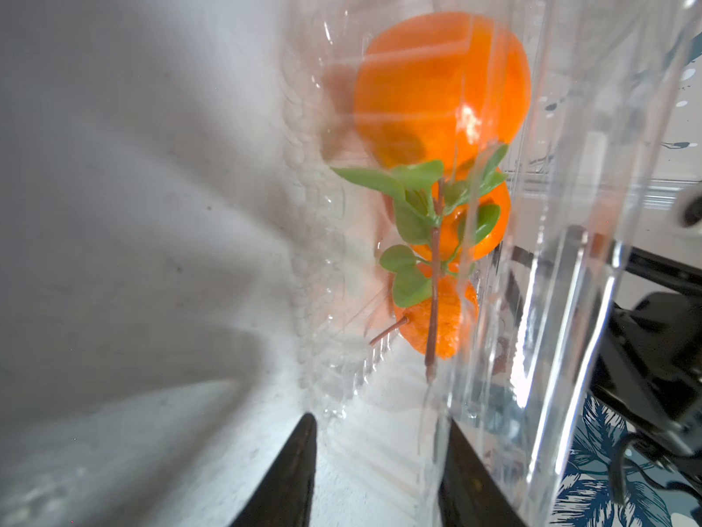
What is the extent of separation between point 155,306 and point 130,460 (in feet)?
0.11

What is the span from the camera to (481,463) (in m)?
0.07

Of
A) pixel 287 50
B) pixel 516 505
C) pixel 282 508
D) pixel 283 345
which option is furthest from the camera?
pixel 516 505

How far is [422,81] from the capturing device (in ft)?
0.25

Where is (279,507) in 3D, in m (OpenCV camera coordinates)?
(-0.014, 0.047, 0.063)

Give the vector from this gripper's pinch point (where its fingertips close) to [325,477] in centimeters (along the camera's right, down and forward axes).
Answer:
(-2.1, 5.7, 6.4)

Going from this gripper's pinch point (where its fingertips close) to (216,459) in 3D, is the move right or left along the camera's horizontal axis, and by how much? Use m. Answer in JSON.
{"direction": "left", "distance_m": 0.048}

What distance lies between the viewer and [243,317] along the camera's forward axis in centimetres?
9.3

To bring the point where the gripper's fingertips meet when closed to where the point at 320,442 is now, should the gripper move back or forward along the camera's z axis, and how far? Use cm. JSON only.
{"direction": "forward", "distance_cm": 5.1}

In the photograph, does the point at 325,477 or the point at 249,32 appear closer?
the point at 249,32

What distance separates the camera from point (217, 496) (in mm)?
97

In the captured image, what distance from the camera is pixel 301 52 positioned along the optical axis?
3.54 inches

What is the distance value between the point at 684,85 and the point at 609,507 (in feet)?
2.01

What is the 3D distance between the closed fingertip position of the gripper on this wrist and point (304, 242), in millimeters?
63

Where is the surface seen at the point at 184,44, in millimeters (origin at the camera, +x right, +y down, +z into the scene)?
(-34, -43, 64)

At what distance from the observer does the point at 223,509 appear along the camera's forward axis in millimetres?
100

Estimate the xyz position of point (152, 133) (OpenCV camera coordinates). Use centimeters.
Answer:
(-4.0, -2.5, 6.3)

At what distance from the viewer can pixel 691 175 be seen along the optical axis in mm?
489

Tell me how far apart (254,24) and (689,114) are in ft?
2.13

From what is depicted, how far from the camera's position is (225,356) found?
0.293 feet

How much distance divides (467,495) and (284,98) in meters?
0.11

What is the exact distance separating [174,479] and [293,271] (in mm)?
62

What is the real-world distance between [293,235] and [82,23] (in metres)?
0.07

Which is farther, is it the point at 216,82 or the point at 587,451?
the point at 587,451

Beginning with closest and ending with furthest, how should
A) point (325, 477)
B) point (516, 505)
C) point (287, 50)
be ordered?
1. point (287, 50)
2. point (325, 477)
3. point (516, 505)

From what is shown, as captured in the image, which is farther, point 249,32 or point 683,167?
point 683,167

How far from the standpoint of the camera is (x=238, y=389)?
0.10 m
